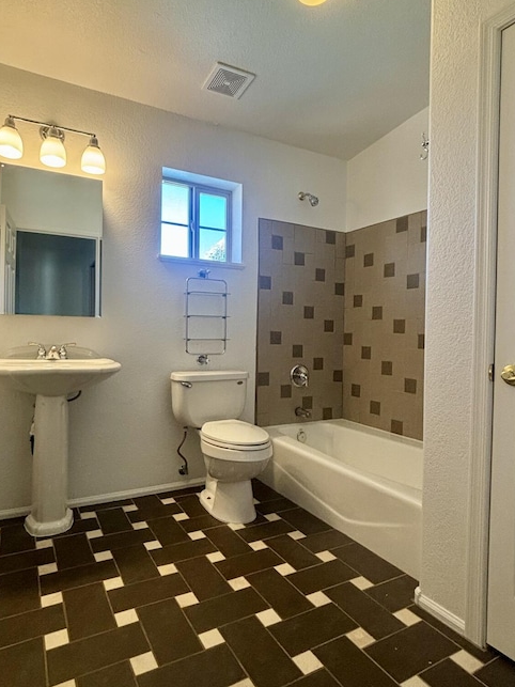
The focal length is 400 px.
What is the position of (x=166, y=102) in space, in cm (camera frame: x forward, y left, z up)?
(230, 54, 143)

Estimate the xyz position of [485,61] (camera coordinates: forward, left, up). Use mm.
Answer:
(1300, -736, 914)

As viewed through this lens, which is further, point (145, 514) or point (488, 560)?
point (145, 514)

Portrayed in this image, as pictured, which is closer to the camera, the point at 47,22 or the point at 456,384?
the point at 456,384

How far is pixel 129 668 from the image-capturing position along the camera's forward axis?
3.89ft

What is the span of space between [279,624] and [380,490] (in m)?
0.74

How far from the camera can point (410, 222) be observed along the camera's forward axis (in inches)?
103

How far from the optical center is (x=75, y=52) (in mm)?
1905

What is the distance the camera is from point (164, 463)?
2485 mm

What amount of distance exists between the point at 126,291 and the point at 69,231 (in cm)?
44

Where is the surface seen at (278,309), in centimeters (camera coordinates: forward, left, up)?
(283, -14, 25)

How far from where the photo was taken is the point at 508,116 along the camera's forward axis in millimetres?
1266

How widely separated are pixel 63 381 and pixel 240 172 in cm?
175

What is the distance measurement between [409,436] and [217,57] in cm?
245

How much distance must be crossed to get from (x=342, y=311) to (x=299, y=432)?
0.99m

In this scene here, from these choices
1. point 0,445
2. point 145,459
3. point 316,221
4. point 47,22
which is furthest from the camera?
point 316,221

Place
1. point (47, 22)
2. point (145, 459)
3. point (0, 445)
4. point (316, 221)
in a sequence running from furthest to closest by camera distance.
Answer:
point (316, 221) → point (145, 459) → point (0, 445) → point (47, 22)

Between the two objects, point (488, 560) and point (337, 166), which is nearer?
point (488, 560)

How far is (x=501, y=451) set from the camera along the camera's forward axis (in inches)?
50.9

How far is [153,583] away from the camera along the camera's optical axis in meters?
1.58

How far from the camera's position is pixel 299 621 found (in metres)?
1.40

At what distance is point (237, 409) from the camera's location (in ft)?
8.27

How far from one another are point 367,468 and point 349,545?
87cm
